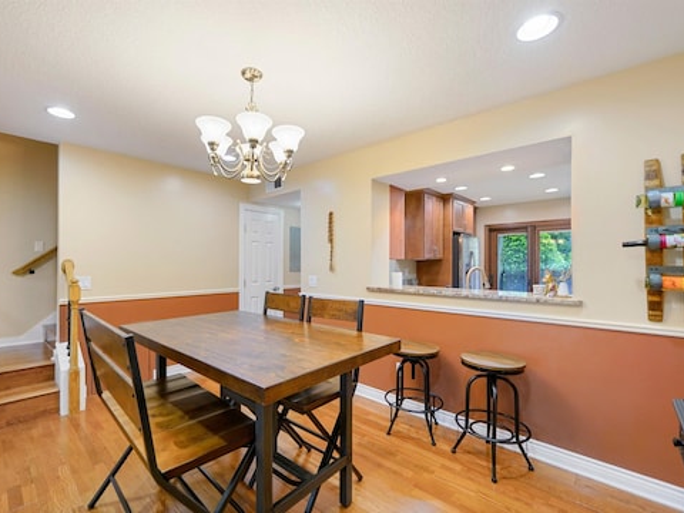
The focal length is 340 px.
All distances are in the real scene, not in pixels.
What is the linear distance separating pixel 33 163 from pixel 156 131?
2.22 meters

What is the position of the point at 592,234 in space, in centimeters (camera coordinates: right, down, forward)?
(152, -13, 220)

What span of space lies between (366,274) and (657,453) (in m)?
2.19

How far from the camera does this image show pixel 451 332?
9.08 ft

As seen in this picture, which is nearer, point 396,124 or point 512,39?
point 512,39

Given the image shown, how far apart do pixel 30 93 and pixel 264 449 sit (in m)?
2.65

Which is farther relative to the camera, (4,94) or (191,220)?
(191,220)

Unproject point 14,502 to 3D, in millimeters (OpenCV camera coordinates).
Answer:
(-1736, 1303, 1688)

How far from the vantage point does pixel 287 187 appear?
4.07 meters

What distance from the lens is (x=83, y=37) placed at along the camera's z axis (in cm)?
160

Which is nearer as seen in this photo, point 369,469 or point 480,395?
point 369,469

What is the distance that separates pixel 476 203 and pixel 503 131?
312 cm

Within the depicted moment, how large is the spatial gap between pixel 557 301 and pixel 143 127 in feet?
10.9

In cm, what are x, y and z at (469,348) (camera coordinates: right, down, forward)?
(96, 70, 266)

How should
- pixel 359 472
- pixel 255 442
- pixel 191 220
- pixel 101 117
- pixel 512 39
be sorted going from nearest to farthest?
1. pixel 255 442
2. pixel 512 39
3. pixel 359 472
4. pixel 101 117
5. pixel 191 220

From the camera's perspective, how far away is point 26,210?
367 cm

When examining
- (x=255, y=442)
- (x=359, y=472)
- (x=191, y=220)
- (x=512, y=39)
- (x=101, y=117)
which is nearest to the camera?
(x=255, y=442)

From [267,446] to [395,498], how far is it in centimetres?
100

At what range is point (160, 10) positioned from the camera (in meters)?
1.45

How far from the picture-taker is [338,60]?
6.13ft

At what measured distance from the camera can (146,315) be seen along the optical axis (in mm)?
3535

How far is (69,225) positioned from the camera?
304cm

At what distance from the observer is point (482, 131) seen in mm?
2593
